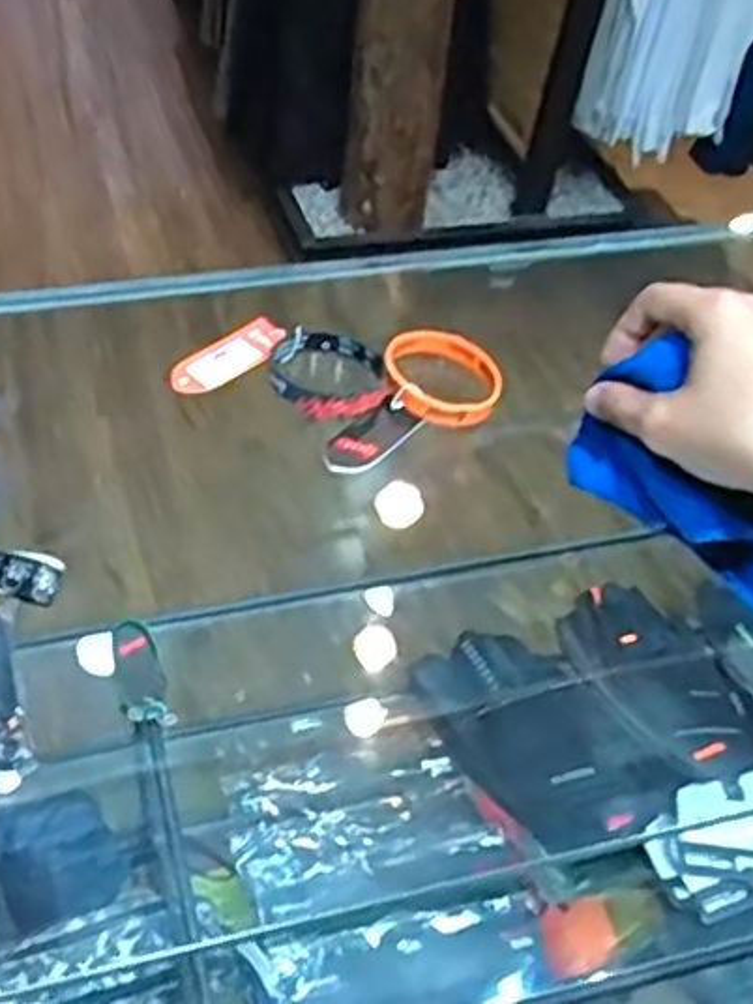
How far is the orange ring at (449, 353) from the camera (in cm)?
58.9
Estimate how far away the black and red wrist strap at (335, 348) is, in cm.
58.5
